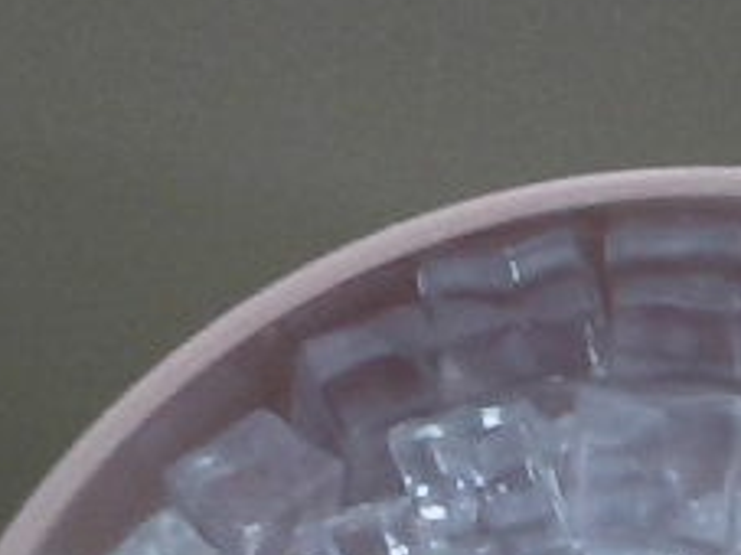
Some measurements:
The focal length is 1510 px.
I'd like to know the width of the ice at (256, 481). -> Maybe 0.8 inches.
